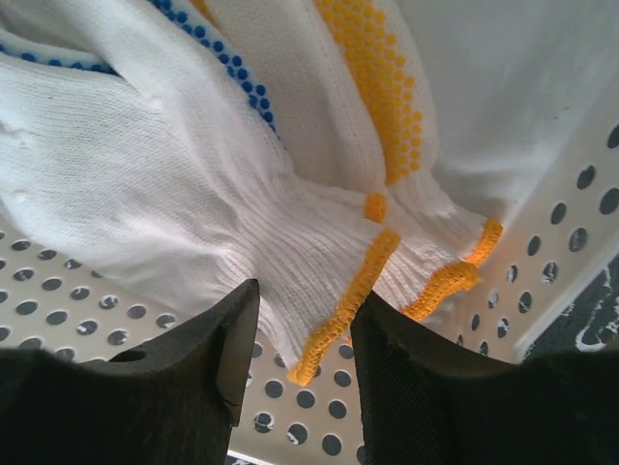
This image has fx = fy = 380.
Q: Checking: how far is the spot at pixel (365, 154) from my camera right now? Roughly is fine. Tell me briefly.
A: The camera sees the spot at pixel (365, 154) at a depth of 12 cm.
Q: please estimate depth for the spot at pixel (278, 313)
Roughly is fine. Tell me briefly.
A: The spot at pixel (278, 313) is at a depth of 14 cm.
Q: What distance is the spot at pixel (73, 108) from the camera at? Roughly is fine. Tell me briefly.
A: The spot at pixel (73, 108) lies at roughly 12 cm from the camera.
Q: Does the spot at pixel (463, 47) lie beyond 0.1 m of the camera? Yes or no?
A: yes
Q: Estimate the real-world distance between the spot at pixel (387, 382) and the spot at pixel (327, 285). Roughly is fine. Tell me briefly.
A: Between the spot at pixel (387, 382) and the spot at pixel (327, 285), the distance is 6 cm.
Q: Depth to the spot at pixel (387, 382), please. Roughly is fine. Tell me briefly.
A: The camera is separated from the spot at pixel (387, 382) by 7 cm.
